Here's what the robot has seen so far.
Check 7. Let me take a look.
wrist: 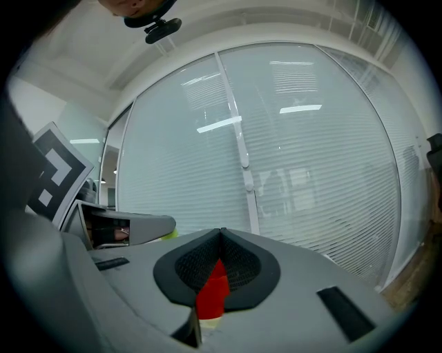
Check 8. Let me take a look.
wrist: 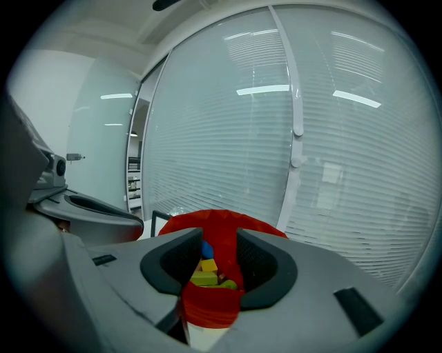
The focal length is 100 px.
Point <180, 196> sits 54.9 cm from the camera.
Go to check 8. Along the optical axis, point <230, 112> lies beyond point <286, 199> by 9.1 cm.
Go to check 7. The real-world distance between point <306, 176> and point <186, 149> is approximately 57.4 cm.
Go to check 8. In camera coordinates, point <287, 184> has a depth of 28.7 cm.
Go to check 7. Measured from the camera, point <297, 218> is 33.8 cm away.
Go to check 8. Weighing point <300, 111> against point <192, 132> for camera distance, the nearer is point <300, 111>.
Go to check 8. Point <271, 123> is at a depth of 31.1 cm.
